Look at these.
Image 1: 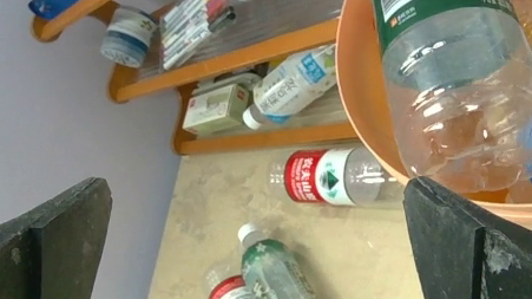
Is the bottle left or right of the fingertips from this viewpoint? right
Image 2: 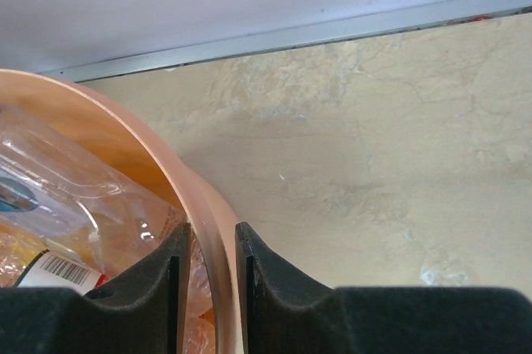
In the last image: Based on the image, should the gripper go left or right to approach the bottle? left
